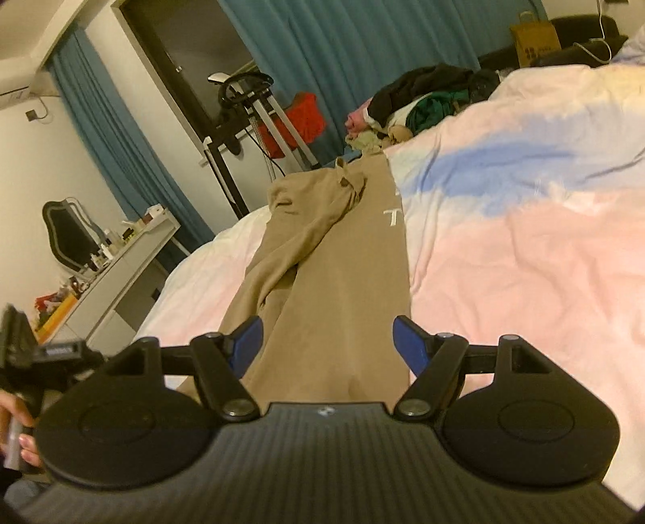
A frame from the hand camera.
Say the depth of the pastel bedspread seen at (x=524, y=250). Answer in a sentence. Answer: The distance from the camera to the pastel bedspread seen at (x=524, y=250) is 0.253 meters.
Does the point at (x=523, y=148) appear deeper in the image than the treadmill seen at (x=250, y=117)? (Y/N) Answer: N
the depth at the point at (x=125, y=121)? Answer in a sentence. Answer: The point at (x=125, y=121) lies at roughly 1.489 meters from the camera.
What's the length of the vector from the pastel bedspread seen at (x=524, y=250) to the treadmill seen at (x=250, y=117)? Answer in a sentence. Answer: The straight-line distance between the pastel bedspread seen at (x=524, y=250) and the treadmill seen at (x=250, y=117) is 1.148 meters.
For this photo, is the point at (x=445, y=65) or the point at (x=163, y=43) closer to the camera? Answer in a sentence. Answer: In this photo, of the point at (x=445, y=65) and the point at (x=163, y=43), the one closer to the camera is the point at (x=445, y=65).
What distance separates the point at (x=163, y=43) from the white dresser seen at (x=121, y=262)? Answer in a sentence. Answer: The point at (x=163, y=43) and the white dresser seen at (x=121, y=262) are 1.450 meters apart.
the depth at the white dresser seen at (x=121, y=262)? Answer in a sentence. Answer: Measured from the camera, the white dresser seen at (x=121, y=262) is 1.257 meters away.
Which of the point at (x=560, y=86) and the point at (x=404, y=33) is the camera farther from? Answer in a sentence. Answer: Looking at the point at (x=560, y=86) and the point at (x=404, y=33), the one further back is the point at (x=404, y=33).
